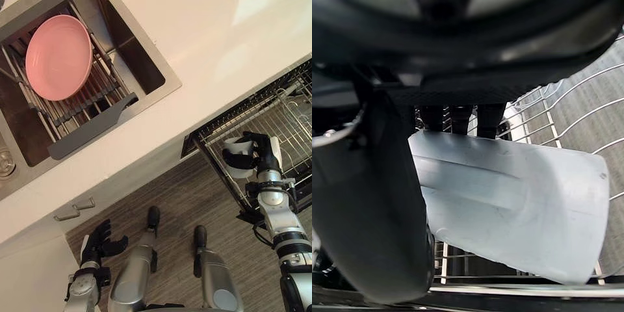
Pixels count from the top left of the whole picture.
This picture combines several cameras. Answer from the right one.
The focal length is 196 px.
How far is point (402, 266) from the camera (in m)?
0.068
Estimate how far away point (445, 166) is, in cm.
11.5
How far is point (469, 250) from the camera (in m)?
0.098
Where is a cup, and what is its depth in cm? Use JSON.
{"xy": [514, 201], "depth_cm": 10.0}
